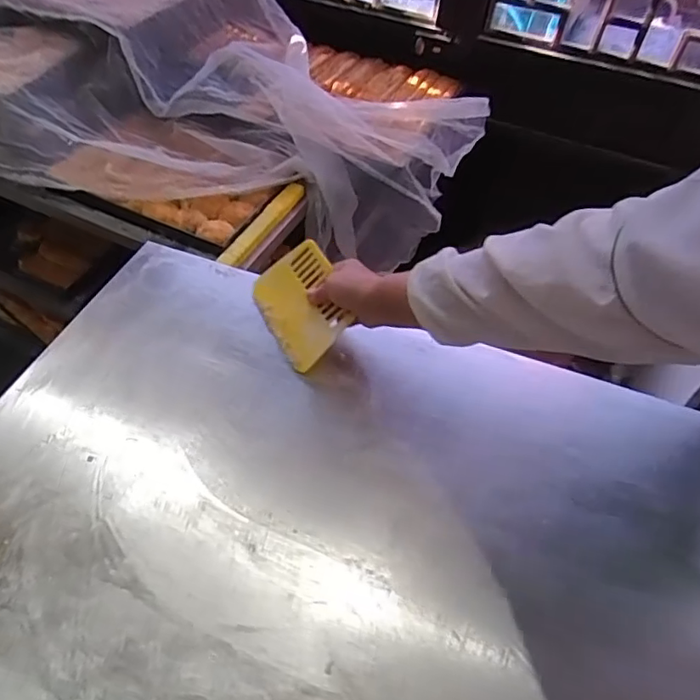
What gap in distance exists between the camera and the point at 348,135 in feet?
3.33

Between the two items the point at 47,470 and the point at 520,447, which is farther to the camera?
the point at 520,447

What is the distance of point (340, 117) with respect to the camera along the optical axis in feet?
3.41

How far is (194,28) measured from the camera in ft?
3.78

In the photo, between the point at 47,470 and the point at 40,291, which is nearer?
the point at 47,470

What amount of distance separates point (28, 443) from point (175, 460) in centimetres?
17.4

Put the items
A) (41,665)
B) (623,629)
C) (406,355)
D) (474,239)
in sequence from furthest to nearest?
(474,239), (406,355), (623,629), (41,665)

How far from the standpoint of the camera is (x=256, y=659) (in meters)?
0.52

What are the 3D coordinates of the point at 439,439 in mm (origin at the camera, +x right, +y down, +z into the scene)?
(102, 102, 686)

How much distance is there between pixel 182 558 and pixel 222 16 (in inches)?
45.79

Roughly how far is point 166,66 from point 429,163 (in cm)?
57.4

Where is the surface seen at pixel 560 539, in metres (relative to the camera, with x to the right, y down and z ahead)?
(0.209, 0.188, 0.610)

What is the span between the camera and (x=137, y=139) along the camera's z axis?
3.390ft

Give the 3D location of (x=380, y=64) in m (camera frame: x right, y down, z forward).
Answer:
(0.065, -0.646, 1.240)

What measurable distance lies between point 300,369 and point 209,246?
0.990 ft

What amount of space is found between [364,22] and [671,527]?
3.798 ft

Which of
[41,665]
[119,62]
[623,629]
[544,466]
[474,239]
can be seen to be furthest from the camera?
[474,239]

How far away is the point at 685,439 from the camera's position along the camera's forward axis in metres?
0.70

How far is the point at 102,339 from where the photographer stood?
0.72 meters

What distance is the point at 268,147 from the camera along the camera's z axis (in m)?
1.00

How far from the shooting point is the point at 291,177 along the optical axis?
38.87 inches

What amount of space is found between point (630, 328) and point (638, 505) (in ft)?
1.09
